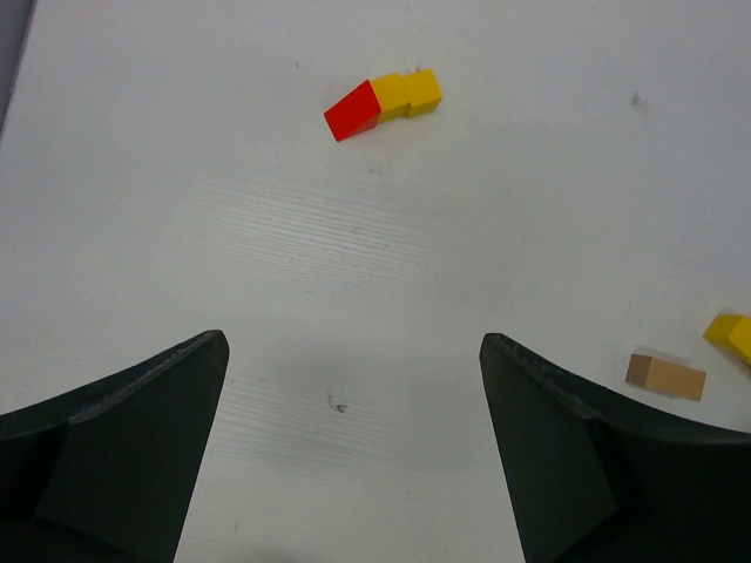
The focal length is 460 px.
> Would a 39 millimetres slot accommodate the tan block seen at <655, 374> widthwise? Write 1 for yes and 0 for no.
1
> Looking at this photo, what's the depth of the yellow cube seen at <729, 331>?
367 millimetres
